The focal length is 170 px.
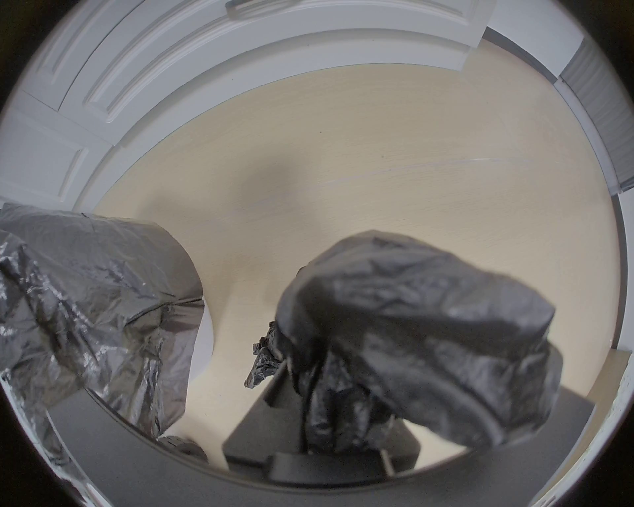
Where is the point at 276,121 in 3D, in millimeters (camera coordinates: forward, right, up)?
(210, -59, 196)

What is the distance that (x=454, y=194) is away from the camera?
0.562ft

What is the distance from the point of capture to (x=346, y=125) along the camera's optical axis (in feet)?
0.64

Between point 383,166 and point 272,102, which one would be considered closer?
point 383,166

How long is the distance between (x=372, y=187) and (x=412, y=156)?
3.00 inches

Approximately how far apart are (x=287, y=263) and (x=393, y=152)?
0.621 ft

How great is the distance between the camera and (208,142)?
22.3 cm

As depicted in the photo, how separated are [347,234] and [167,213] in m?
0.28

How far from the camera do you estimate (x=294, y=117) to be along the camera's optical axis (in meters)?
0.21

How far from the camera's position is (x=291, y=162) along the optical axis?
0.20 metres

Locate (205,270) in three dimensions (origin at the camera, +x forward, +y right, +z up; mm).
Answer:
(200, -146, -22)

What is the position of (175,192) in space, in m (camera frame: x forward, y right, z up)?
(0.222, -0.232, 0.102)

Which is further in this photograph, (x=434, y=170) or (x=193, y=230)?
(x=193, y=230)

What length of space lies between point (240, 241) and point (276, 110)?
21.1 cm

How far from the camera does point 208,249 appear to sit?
203 millimetres

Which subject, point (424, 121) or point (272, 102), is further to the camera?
point (272, 102)

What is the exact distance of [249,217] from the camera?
200 mm

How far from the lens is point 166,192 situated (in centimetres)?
22.5

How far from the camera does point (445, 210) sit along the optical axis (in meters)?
0.17

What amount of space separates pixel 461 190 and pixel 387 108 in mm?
158
